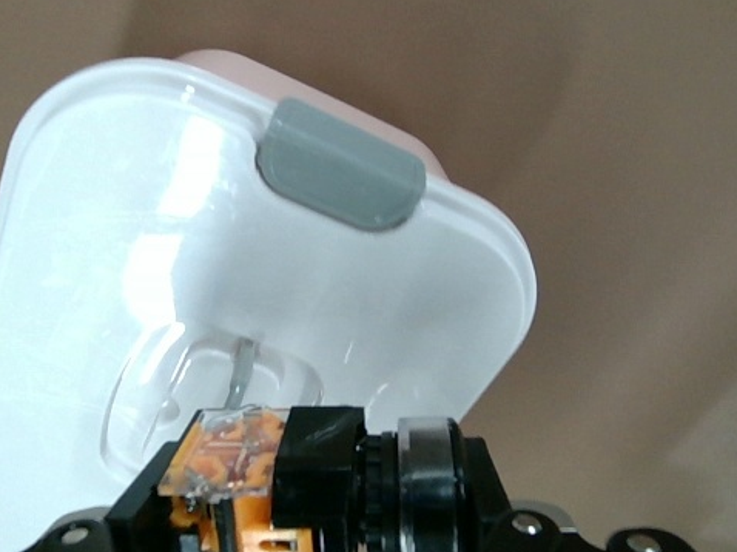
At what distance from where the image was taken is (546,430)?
0.549 meters

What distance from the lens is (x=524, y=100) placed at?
0.377 meters

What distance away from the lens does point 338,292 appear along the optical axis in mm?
261

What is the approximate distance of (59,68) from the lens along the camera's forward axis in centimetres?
35.2

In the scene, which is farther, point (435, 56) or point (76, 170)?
point (435, 56)

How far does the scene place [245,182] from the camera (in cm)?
23.0

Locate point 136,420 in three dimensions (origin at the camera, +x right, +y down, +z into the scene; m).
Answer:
(-0.118, 0.073, 0.303)

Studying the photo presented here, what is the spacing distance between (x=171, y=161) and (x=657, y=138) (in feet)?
1.056

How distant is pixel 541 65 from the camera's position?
1.195 ft

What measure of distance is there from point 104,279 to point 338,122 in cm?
12.1

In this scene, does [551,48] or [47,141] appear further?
[551,48]

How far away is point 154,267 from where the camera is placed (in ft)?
0.822

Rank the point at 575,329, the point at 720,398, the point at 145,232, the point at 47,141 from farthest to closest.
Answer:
the point at 720,398, the point at 575,329, the point at 145,232, the point at 47,141

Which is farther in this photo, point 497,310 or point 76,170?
point 497,310

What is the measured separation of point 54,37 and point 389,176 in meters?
0.247

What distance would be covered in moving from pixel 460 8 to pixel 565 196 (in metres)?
0.151

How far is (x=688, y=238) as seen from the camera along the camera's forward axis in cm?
44.1

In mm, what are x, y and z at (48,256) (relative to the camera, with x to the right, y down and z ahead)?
(-133, -8, 244)

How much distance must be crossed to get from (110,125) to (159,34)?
159mm

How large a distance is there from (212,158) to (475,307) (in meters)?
0.131

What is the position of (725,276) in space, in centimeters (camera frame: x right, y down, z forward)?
(27.5, 0.0, 46.1)

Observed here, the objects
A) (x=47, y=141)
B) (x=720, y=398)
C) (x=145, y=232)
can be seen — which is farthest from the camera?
(x=720, y=398)

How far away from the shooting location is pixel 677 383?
0.524 m
